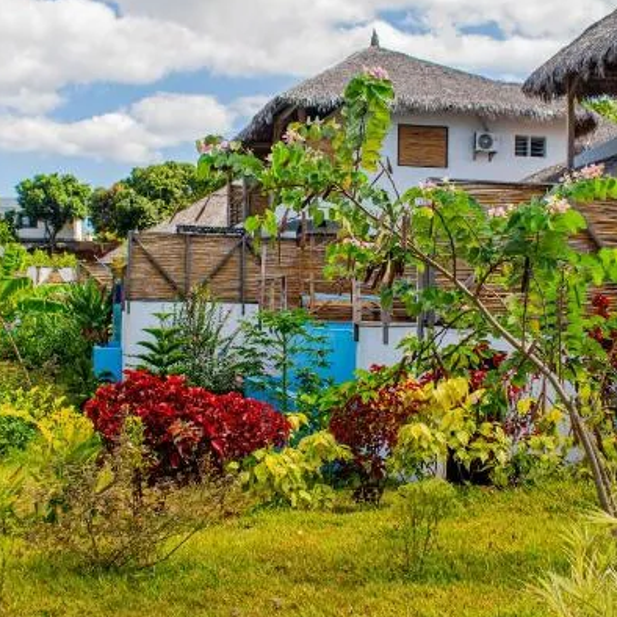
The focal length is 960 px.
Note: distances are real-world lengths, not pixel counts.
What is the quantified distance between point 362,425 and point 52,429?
8.40 feet

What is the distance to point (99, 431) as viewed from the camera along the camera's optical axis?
7219 mm

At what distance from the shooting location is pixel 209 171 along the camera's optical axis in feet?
15.3

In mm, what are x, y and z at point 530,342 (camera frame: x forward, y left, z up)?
(5484, -1267, -192)

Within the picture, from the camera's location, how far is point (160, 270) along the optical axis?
12632 mm

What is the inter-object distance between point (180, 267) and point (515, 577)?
8.38 meters

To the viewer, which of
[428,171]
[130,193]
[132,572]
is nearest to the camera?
[132,572]

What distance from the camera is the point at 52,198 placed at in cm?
5387

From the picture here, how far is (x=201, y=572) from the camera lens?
210 inches

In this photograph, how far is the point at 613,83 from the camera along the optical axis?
1824 centimetres

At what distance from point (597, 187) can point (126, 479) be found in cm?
308

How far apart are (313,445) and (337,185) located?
291cm

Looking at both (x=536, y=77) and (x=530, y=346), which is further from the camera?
(x=536, y=77)

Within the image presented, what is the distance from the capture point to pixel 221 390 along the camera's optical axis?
31.7ft

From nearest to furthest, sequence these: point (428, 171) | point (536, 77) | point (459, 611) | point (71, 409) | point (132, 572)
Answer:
point (459, 611)
point (132, 572)
point (71, 409)
point (536, 77)
point (428, 171)

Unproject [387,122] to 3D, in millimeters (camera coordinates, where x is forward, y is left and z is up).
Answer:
(4770, -393, 922)

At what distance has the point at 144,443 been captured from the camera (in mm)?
6979

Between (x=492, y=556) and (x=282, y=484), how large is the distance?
1.90 meters

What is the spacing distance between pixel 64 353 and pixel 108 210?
38.3 m

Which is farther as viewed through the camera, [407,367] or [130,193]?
[130,193]

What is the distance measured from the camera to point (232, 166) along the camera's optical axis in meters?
4.66

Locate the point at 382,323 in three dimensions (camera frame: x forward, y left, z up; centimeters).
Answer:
(897, -70, -14)

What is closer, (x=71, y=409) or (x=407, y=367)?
(x=407, y=367)
